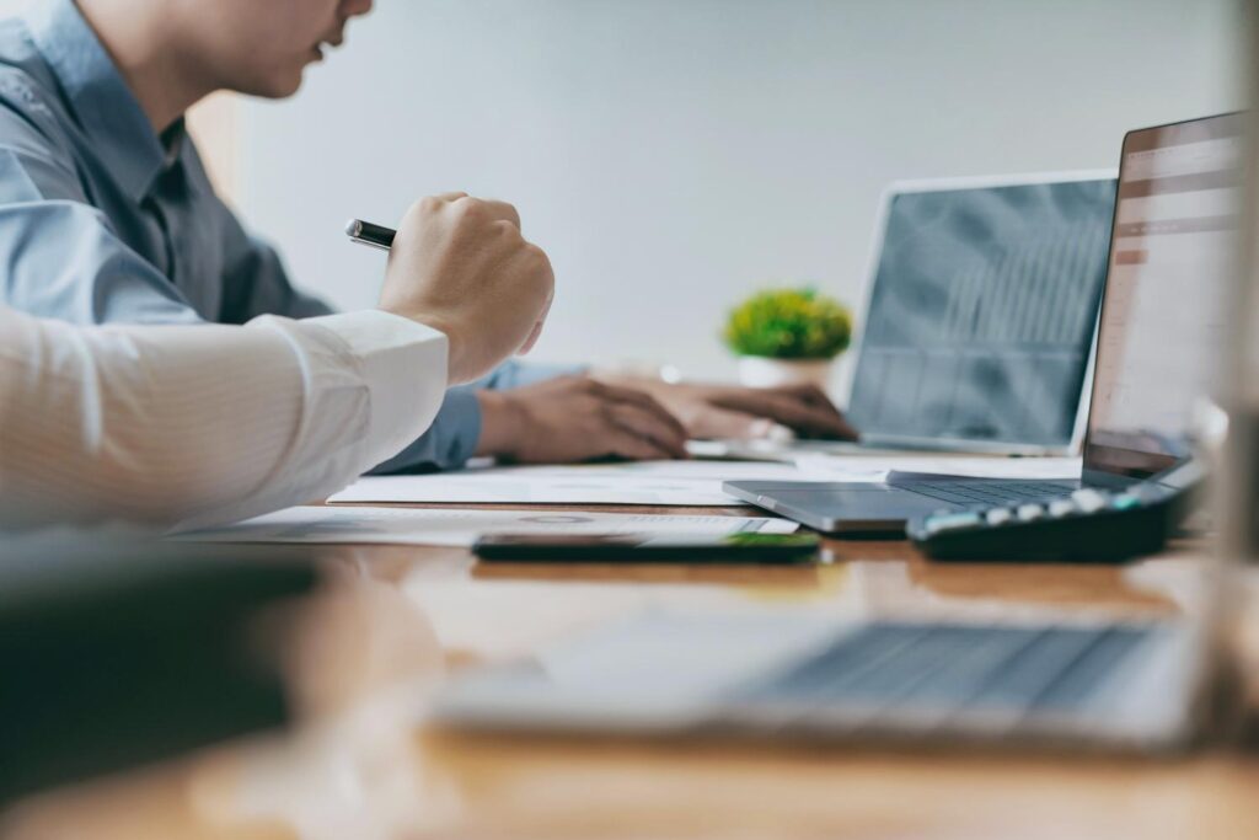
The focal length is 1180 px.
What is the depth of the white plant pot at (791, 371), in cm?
157.1
